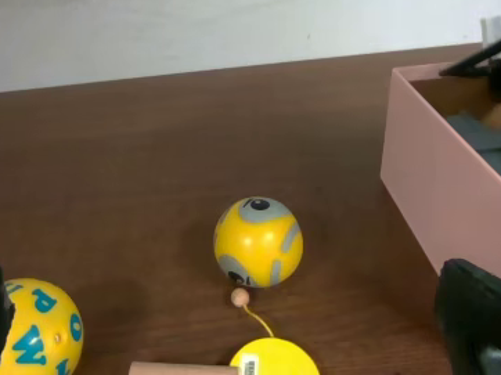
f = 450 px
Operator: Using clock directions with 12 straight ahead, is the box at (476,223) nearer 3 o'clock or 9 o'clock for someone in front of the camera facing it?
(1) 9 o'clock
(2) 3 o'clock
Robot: 1
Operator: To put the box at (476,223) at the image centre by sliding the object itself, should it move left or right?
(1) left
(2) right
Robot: 1
